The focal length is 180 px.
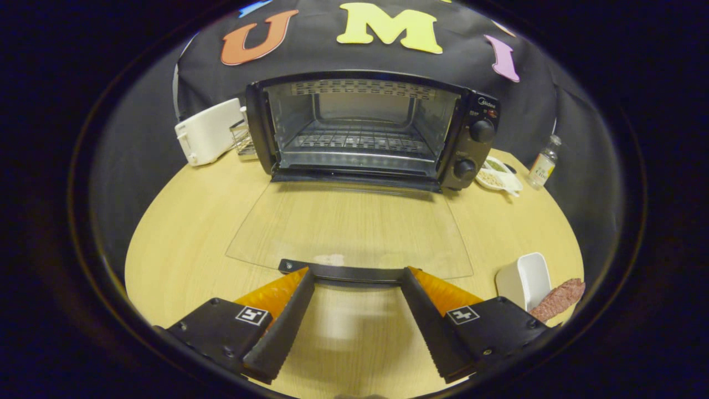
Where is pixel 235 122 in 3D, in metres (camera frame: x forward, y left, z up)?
(0.384, 0.376, 0.275)

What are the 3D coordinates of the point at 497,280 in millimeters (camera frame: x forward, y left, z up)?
(151, -175, -114)

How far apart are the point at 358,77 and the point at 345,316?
0.958ft

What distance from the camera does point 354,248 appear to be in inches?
7.85

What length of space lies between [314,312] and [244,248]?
12.6 cm

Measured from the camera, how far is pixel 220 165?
34.9cm

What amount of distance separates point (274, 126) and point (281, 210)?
0.481ft

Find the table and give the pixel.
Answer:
(178, 244)

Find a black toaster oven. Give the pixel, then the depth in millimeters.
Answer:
[476, 143], 197 millimeters

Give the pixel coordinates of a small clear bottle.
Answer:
(542, 164)

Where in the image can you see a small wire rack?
[243,138]

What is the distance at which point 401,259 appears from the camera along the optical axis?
0.620 ft

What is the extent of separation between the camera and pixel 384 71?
14.9 cm

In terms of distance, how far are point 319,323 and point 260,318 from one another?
0.313 feet

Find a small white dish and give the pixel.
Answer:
(523, 279)

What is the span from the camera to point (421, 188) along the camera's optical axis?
26.3 cm

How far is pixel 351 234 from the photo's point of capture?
216mm

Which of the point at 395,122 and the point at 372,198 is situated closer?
the point at 372,198

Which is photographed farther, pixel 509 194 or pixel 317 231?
pixel 509 194

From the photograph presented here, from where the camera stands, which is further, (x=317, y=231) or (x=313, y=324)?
(x=317, y=231)

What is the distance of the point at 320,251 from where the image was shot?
19.3 cm

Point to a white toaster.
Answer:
(207, 133)

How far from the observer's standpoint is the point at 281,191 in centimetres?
27.6
